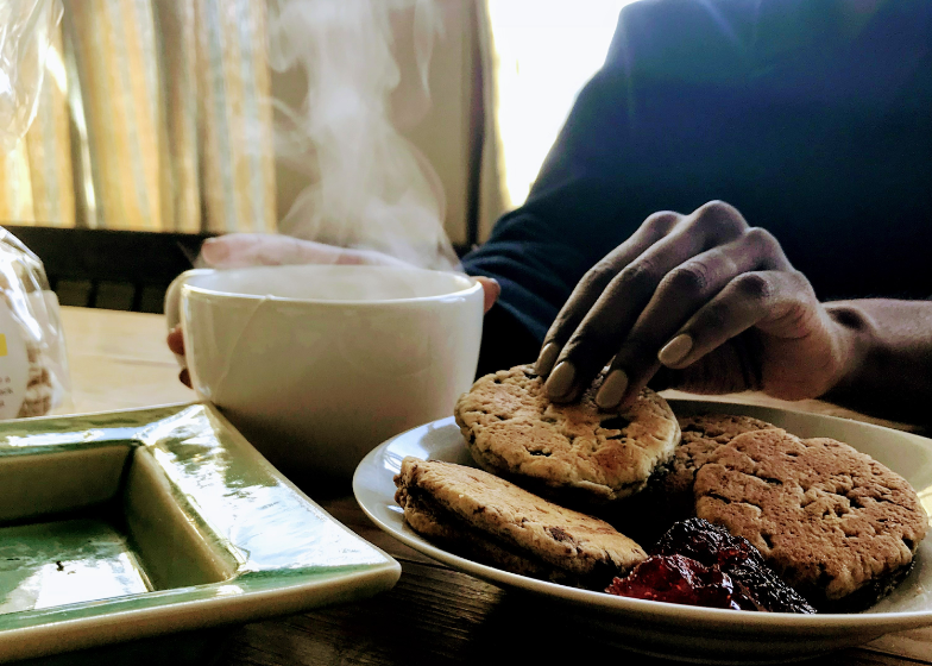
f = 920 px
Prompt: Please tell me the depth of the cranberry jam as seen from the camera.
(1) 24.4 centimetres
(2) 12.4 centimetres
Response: 1

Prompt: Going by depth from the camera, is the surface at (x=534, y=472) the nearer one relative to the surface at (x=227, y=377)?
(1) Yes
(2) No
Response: 1

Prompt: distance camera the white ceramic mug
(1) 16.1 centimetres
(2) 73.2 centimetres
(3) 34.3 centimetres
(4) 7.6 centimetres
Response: 3

